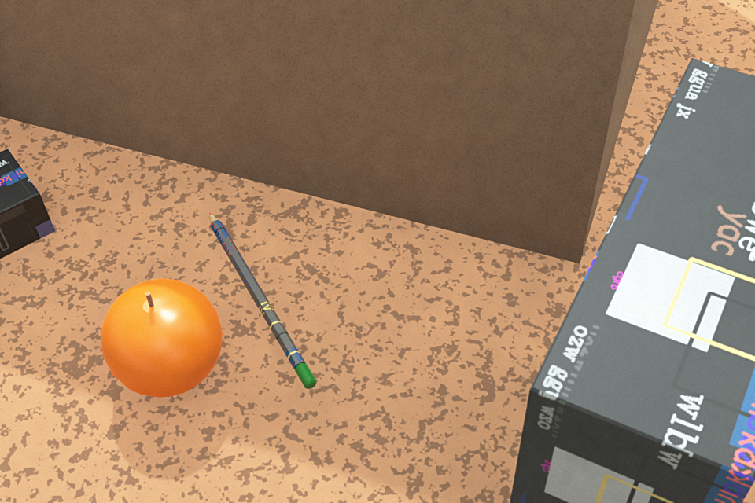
Is the spot at pixel column 745, row 119 nearer the camera than the pencil at column 263, row 304 is?

Yes

Estimate the real-world distance between the spot at pixel column 657, row 27 and the pencil at column 263, row 304. Report lengths in mm. Roughly is fine. Use a full sentence.

From the spot at pixel column 657, row 27 to the pencil at column 263, row 304 it is 360 millimetres.

Which sits further from the lens, the spot at pixel column 572, row 111 or the spot at pixel column 657, row 27? Use a full sentence.

Of the pair the spot at pixel column 657, row 27 and the spot at pixel column 572, row 111, the one farther out is the spot at pixel column 657, row 27.

Can you estimate how far the spot at pixel column 745, row 119 is from the spot at pixel column 119, row 58 (mm)? Roughly is fine. Use a full sentence.

The segment joining the spot at pixel column 119, row 58 and the spot at pixel column 745, row 119 has a length of 376 millimetres.

Given the spot at pixel column 714, row 20 and the spot at pixel column 119, row 58, return the one closer to the camera. Use a full sentence.

Weighing the spot at pixel column 714, row 20 against the spot at pixel column 119, row 58 for camera distance, the nearer is the spot at pixel column 119, row 58.

How far from the camera would you say the spot at pixel column 257, row 142 is (mm)? Roughly is fine. Use a full sentence.

The camera's distance to the spot at pixel column 257, row 142 comes out to 619 millimetres.

